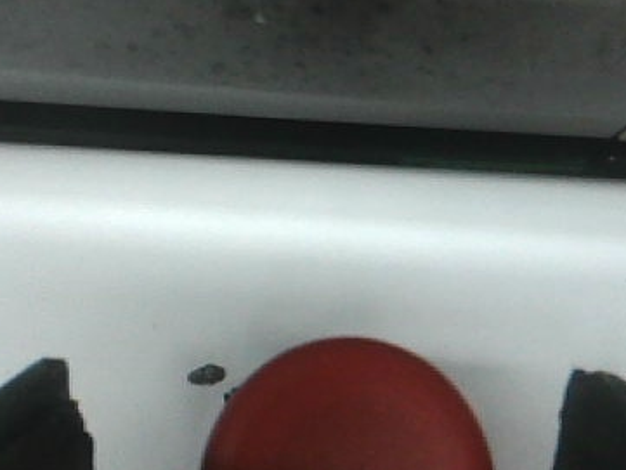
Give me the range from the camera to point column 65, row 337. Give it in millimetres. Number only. 185
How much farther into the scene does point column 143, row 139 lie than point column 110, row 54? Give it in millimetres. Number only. 64
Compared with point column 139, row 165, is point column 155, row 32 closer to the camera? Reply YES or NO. YES
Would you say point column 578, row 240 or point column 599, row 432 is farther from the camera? point column 578, row 240
